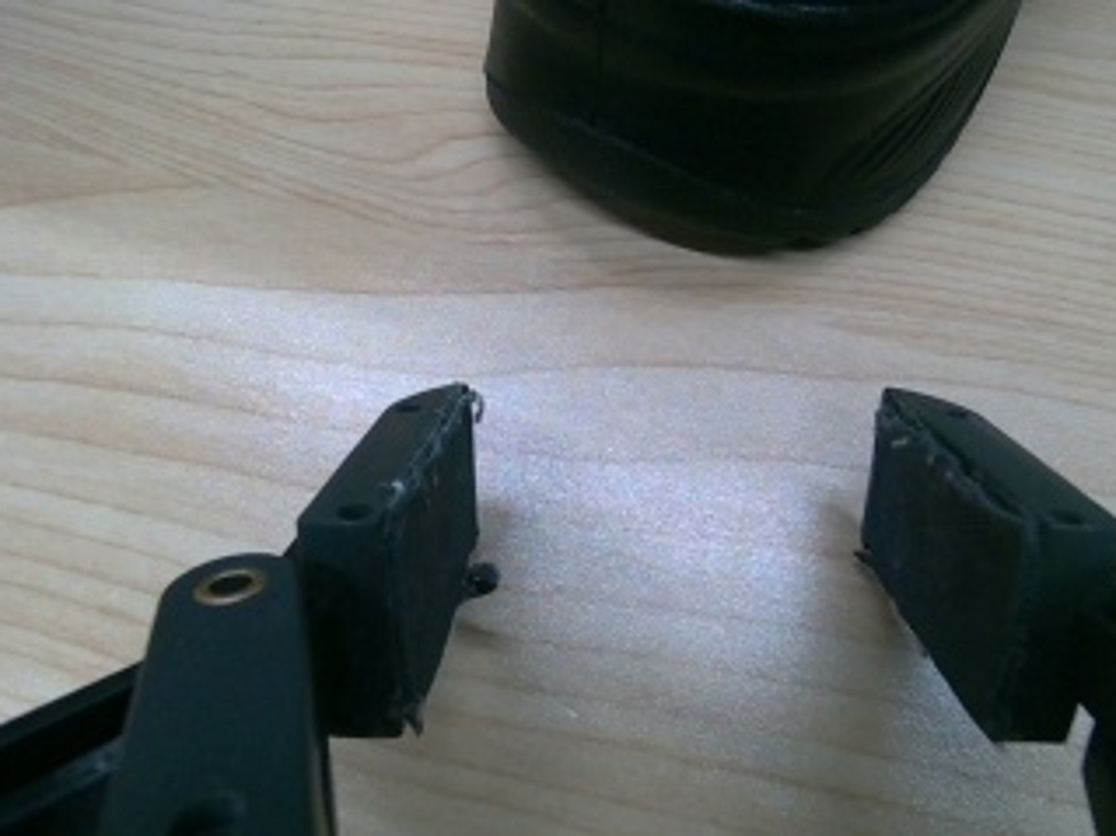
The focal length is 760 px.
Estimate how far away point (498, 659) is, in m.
0.100
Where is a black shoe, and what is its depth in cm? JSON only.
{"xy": [753, 117], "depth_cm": 11.3}
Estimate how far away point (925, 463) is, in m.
0.080
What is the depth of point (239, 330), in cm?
12.5
